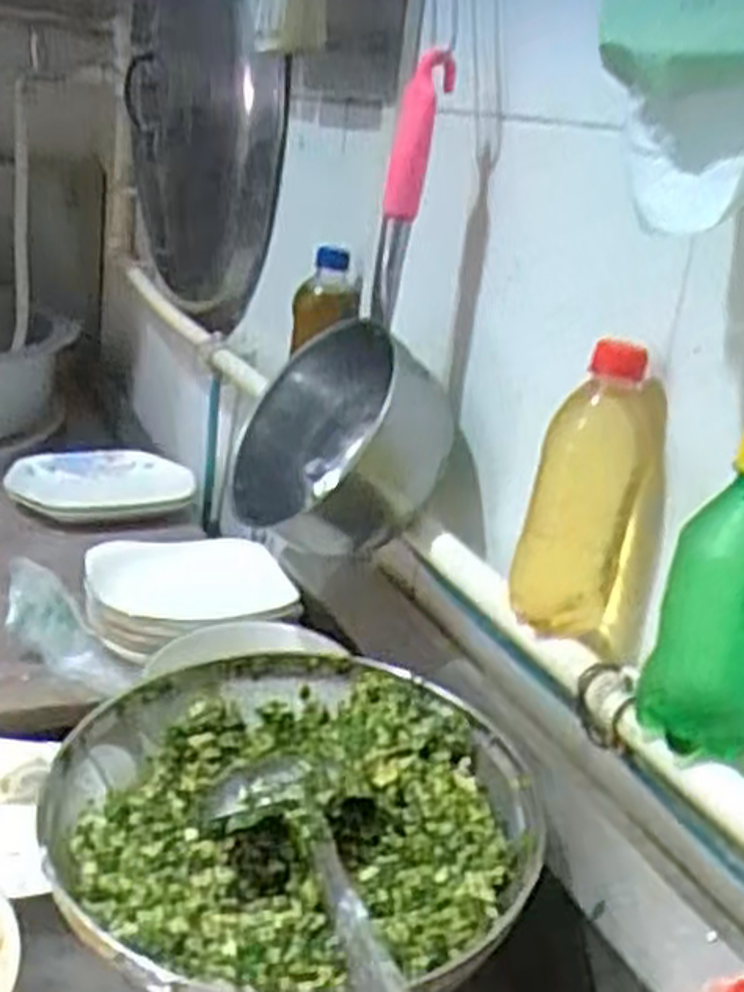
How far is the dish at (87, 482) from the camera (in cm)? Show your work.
Endpoints: (5, 492), (195, 479)
Physical size ≈ 23.4 cm
Size in the image = √((195 − 5)² + (492 − 479)²) = 190 px
Focal length ≈ 1060 px
Depth = focal length × physical size ÷ size in the image = 1060 × 23.4 ÷ 190 = 130.5 cm
